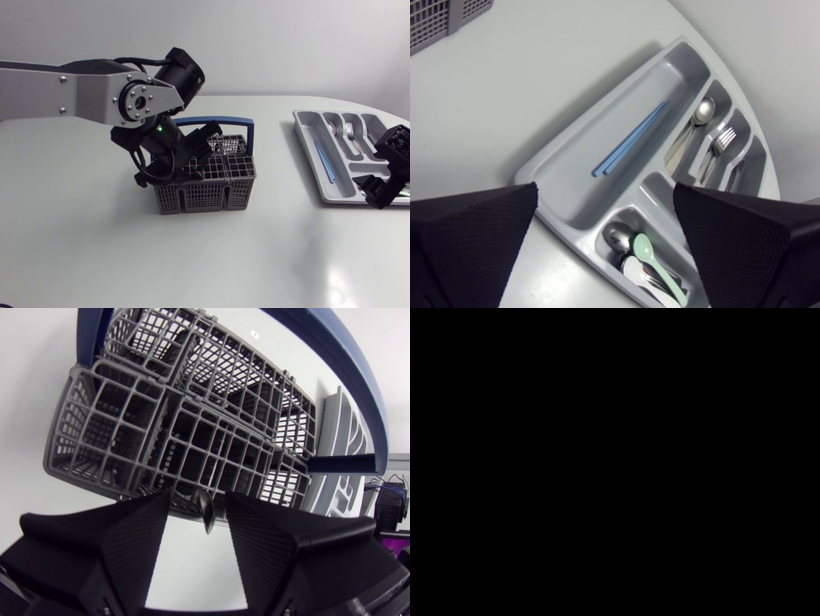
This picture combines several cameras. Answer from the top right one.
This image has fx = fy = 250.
| the blue stick at 629,140 depth estimate (centimetres) | 31 |
| straight-line distance the blue stick at 629,140 to the surface at 412,138 (centimetres) | 25 |
| the surface at 412,138 depth from viewpoint (centimetres) | 18 |
| the surface at 539,234 camera depth (centimetres) | 22 |
